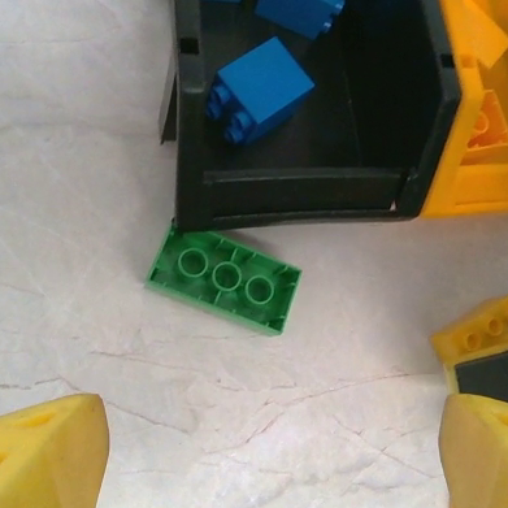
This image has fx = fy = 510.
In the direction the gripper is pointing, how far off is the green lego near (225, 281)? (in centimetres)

13.0 centimetres forward.

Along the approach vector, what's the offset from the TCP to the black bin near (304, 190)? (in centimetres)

About 14.4 centimetres.

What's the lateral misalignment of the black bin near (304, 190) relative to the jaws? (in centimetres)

Roughly 1.5 centimetres right for the black bin near (304, 190).

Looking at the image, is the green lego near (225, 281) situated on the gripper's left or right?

Pretty sure it's left.

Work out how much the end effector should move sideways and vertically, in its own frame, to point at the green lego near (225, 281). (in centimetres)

To line the gripper up with the green lego near (225, 281) in its own frame, it should move 2.1 centimetres left and 5.0 centimetres down.

